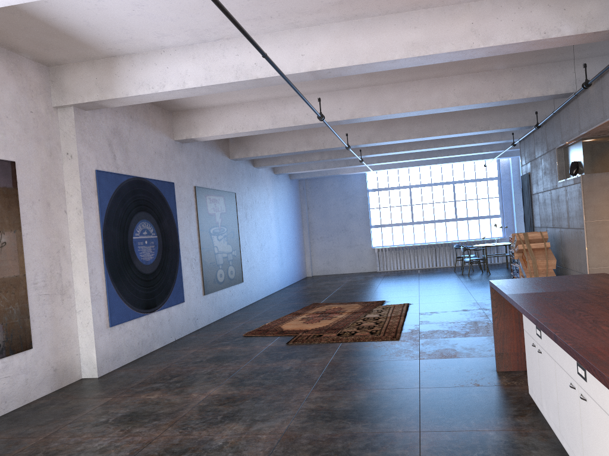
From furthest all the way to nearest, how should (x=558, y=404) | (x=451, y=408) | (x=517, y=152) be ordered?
1. (x=517, y=152)
2. (x=451, y=408)
3. (x=558, y=404)

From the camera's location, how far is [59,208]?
21.6 ft

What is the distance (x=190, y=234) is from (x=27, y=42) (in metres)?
4.57

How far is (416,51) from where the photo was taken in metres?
5.82

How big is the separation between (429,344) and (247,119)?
4.95 m

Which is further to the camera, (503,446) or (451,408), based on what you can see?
(451,408)

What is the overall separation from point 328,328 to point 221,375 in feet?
8.86

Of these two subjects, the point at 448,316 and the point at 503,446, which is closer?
the point at 503,446

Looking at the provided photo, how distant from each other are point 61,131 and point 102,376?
318cm

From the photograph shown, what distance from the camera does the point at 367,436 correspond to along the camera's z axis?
13.5ft

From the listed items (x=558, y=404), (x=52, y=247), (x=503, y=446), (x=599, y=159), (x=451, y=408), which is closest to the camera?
(x=558, y=404)

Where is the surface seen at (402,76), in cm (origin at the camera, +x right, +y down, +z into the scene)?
(121, -259, 837)

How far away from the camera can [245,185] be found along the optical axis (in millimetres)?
13182

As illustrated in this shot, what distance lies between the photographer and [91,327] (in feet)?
22.0

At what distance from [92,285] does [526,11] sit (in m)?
6.06

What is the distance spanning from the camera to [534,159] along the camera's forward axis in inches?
423

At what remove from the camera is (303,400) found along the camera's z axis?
16.8ft

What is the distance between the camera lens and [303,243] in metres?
19.2

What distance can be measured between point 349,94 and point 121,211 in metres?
4.11

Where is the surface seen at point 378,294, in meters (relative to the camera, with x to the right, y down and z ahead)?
(1.23, 1.32, 12.54)

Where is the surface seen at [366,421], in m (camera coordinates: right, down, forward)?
(0.33, 1.53, 4.42)

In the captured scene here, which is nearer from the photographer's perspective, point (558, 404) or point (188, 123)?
point (558, 404)

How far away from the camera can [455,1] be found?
565 centimetres
